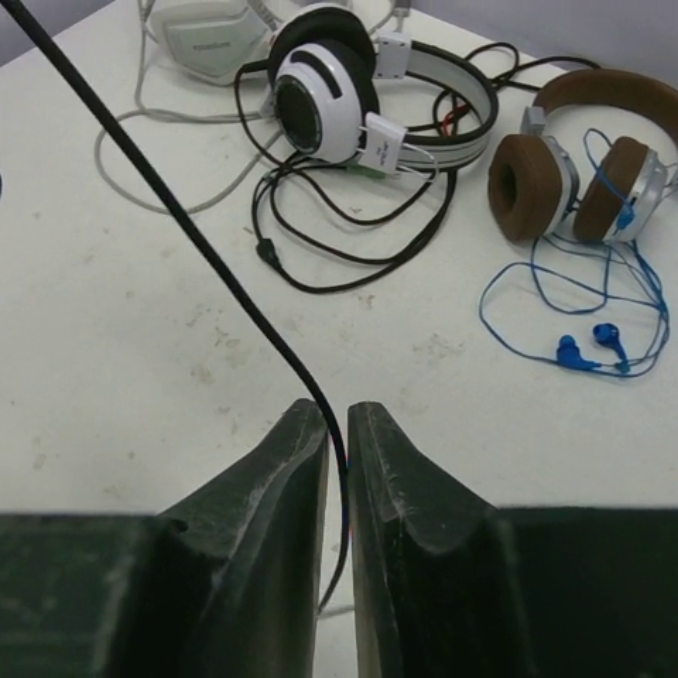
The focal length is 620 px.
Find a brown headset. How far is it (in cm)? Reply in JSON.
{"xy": [534, 173], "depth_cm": 44.6}
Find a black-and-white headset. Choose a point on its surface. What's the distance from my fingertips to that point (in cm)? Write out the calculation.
Where the fingertips would meet: pixel (336, 413), depth ≈ 14.9 cm
Black-and-white headset: pixel (321, 67), depth ≈ 48.1 cm
Ahead = object depth − fingertip depth = 48.1 − 14.9 = 33.2 cm
Right of the fingertips ≈ -1.9 cm
Down from the fingertips ≈ -23.1 cm
Distance = √(ahead² + right² + down²) = √(33.2² + (-1.9)² + (-23.1)²) = 40.5 cm
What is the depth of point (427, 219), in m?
0.518
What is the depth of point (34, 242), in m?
0.526
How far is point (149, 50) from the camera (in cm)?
67.1
